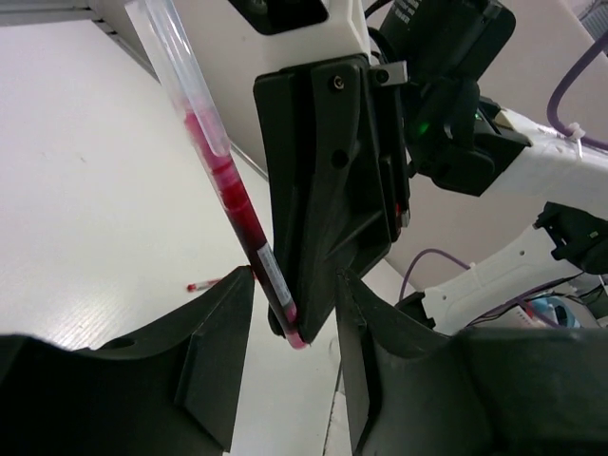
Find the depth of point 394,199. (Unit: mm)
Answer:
That's 205mm.
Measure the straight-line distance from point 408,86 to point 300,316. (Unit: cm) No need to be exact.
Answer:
Just about 17cm.
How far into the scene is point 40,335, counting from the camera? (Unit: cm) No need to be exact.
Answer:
Point 40,335 sits about 35cm away.
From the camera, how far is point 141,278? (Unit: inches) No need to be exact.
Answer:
I'd say 18in.
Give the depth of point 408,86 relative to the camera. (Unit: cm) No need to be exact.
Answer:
About 24cm.
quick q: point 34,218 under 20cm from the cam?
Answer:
No
